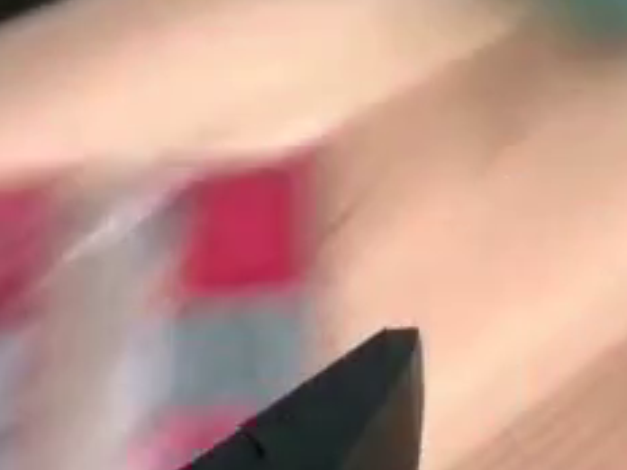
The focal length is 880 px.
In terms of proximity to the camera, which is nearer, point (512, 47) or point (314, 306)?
point (314, 306)

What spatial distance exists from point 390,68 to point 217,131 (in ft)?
0.182

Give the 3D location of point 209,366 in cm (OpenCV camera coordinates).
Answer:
(-2.4, 3.1, 21.9)

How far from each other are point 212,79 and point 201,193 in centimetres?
4.2

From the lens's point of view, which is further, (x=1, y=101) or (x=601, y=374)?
(x=1, y=101)

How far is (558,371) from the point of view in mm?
209

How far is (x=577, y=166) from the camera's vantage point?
0.797ft

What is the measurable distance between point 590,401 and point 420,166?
8.2 cm

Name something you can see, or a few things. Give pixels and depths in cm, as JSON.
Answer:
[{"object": "blurred bag", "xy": [82, 322], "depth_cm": 22.8}]

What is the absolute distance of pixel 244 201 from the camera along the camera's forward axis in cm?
24.5

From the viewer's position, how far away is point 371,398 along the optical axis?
8.4 centimetres

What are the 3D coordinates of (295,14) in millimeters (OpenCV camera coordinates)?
(-5, -70, 284)

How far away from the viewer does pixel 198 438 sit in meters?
0.209

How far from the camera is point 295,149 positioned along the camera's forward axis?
25.3 centimetres

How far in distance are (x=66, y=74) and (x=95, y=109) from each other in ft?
0.059

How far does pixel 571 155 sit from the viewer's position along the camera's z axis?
9.67 inches

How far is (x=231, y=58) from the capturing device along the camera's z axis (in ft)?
0.904

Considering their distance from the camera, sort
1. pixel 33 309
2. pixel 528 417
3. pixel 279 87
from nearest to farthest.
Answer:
pixel 528 417, pixel 33 309, pixel 279 87
